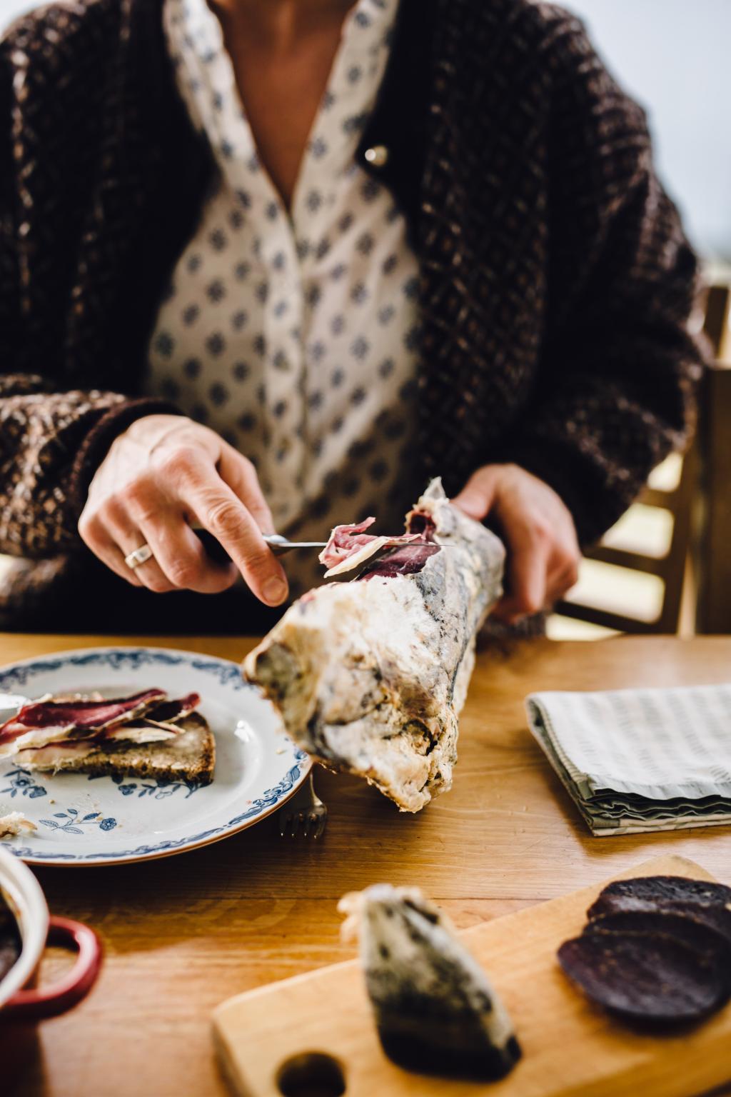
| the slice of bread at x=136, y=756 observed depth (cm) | 77.9 |
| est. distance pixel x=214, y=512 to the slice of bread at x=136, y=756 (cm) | 15.3 |
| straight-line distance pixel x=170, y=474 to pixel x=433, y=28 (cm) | 49.7 |
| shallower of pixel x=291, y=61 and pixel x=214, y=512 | pixel x=214, y=512 |
